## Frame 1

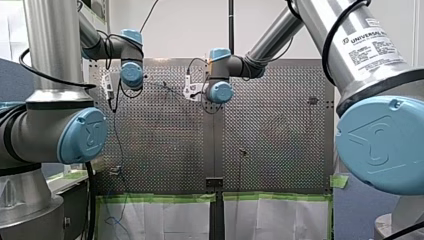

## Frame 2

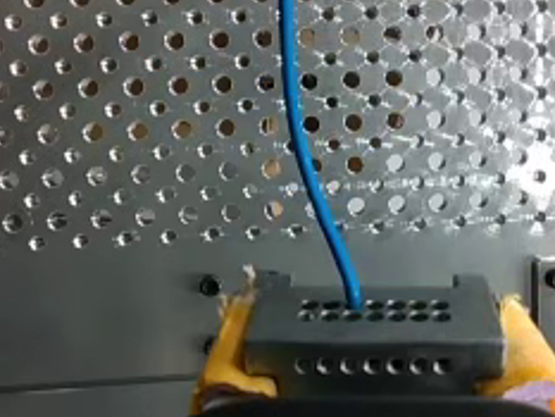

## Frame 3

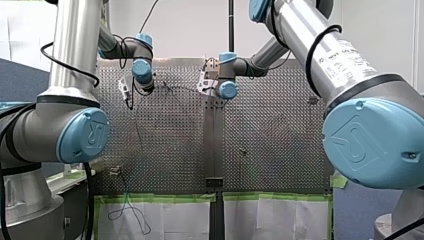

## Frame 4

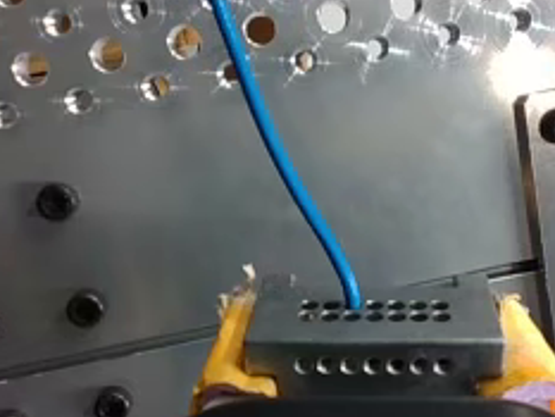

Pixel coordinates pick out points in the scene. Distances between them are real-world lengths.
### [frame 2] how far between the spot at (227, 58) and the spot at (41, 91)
8.6 centimetres

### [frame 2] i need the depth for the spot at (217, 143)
34.3 centimetres

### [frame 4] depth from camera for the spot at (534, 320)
21.0 centimetres

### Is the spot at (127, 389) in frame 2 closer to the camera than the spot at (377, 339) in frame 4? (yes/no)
no

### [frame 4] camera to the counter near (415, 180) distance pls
20.2 centimetres

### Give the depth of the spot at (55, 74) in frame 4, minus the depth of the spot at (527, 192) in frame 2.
-14.2 centimetres

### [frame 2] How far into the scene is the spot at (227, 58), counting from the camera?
33.8 centimetres

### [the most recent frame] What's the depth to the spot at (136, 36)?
19.5 centimetres

